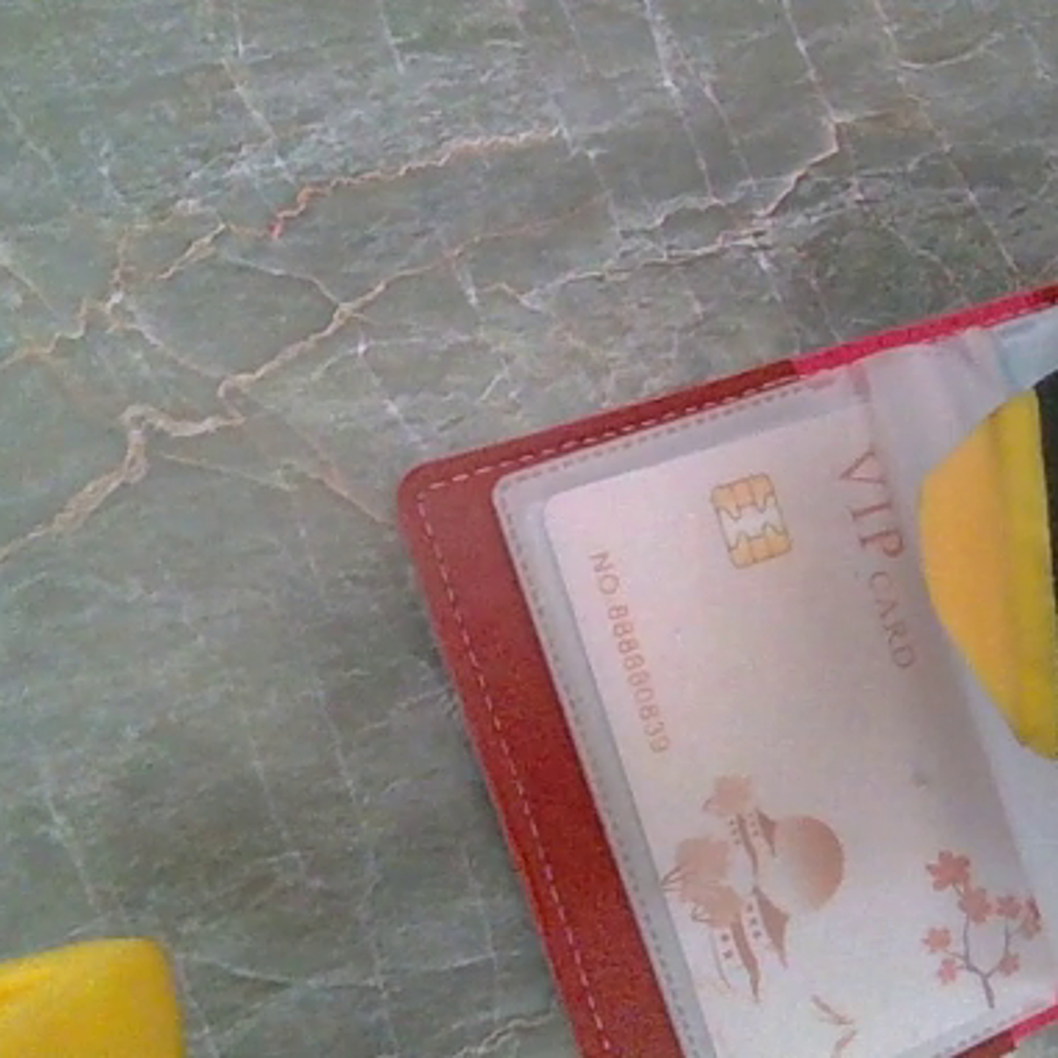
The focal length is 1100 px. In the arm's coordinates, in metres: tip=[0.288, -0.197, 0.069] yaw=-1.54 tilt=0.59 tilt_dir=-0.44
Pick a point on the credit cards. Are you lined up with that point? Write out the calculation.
Credit cards: pixel (778, 781)
Going straight down, the gripper lands at: (600, 854)
Gap right in the picture ≈ 0.023 m
Gap up in the picture ≈ 0.008 m
Picture right, in the arm's axes = (cos(yaw), sin(yaw)) = (cos(-1.54), sin(-1.54)) = (0.031, -1.000)
Picture up, in the arm's axes = (-sin(yaw), cos(yaw)) = (1.000, 0.031)
Move = gap right × picture right + gap up × picture up = 0.023 × (0.031, -1.000) + 0.008 × (1.000, 0.031) = (0.009, -0.023) m
New position = tip + move = (0.288, -0.197) + (0.009, -0.023) = (0.297, -0.220) m
Length of the move = √(0.009² + (-0.023)²) = 0.025 m
Lined up (within 0.02 m)? 0.025 ≥ 0.02, so no
